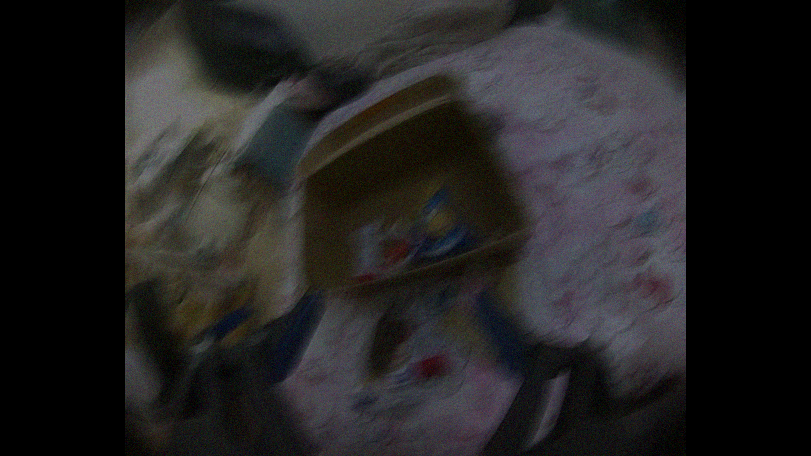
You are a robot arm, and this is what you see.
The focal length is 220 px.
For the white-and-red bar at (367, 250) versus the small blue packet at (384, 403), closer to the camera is the small blue packet.
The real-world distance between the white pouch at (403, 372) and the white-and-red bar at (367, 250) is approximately 19 centimeters.
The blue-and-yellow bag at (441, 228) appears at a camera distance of 26 centimeters.
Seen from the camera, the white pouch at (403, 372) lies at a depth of 22 centimeters.
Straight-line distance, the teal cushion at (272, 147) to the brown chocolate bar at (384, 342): 69 centimeters.
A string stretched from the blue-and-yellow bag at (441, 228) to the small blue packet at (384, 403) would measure 23 centimeters.
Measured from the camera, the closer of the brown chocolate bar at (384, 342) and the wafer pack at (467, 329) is the wafer pack.
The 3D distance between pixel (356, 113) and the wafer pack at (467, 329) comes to 78 centimeters.
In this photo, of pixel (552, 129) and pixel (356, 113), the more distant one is pixel (356, 113).
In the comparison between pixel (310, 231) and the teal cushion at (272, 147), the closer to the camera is pixel (310, 231).
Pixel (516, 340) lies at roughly 7 centimeters from the camera.
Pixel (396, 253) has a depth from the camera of 30 centimeters.
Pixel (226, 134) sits 211 centimeters from the camera.
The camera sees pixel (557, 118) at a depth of 26 centimeters.
